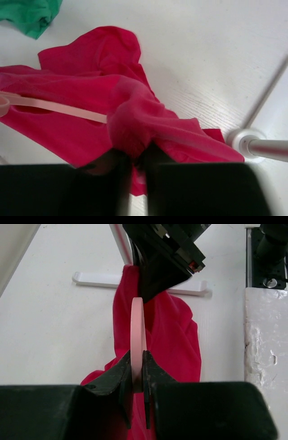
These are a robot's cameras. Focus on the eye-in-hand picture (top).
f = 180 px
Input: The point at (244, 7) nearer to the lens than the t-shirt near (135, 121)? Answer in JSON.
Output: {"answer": false}
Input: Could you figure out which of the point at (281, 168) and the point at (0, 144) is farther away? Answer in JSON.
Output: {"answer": "point at (0, 144)"}
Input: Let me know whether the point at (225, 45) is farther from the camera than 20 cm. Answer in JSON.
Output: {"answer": true}
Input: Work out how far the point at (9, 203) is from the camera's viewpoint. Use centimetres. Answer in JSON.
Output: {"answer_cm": 3.0}
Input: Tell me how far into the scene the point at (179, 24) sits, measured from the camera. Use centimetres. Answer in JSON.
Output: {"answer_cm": 34.2}
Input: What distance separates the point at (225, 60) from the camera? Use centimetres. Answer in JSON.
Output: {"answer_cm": 32.4}
